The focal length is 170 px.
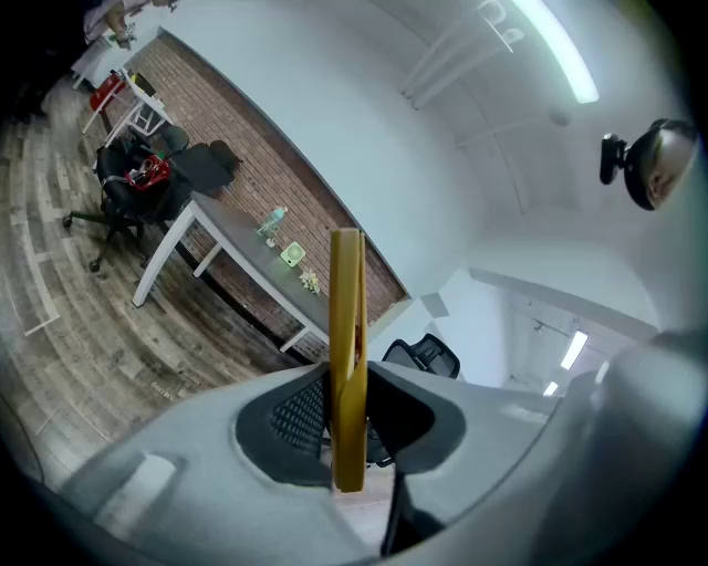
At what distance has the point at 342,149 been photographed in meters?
1.22

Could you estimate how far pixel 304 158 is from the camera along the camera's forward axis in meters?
1.19

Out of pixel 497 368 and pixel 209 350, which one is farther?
pixel 497 368

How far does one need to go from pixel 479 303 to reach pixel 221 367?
3072 millimetres

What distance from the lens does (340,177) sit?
4.199ft

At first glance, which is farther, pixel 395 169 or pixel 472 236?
pixel 472 236

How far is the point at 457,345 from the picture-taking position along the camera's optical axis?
2.22m

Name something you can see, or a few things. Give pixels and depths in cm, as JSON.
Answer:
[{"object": "calculator", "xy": [347, 355], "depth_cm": 8.8}]

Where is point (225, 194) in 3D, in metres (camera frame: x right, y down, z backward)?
(-1.101, -0.759, -1.144)

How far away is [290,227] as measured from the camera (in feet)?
4.55

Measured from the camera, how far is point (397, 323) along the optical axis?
1.72 meters

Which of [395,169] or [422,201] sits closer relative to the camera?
[395,169]

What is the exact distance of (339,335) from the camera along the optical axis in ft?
0.29

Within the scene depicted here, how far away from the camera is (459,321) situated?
6.857 ft

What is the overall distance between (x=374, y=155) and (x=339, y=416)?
1.74 metres

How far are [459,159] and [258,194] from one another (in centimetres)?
224.3

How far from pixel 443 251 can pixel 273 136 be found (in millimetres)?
2077

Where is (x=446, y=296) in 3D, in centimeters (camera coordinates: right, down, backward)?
(99.7, 16.6, -162.9)
